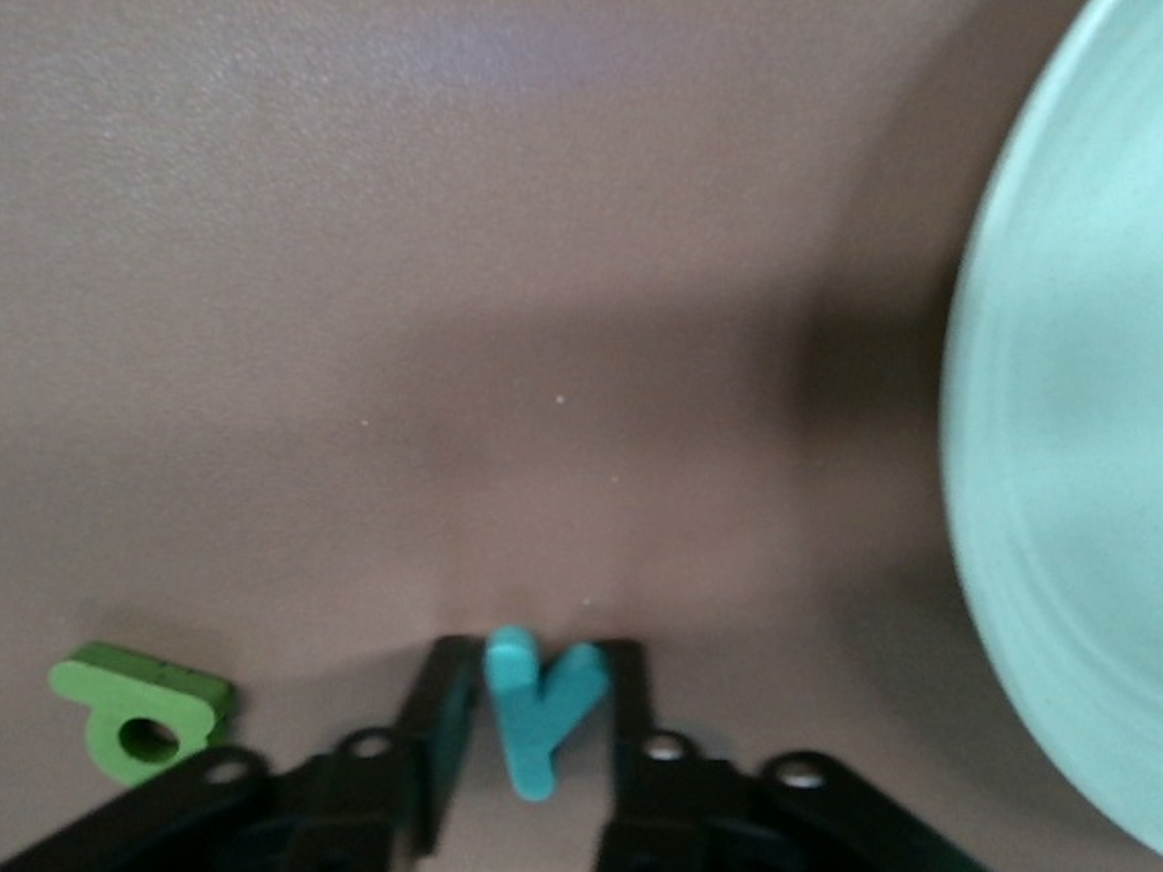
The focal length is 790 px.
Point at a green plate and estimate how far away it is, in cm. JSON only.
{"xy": [1092, 352], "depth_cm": 13.8}
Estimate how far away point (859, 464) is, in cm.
14.8
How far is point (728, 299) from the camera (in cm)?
14.2
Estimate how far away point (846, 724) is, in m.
0.159
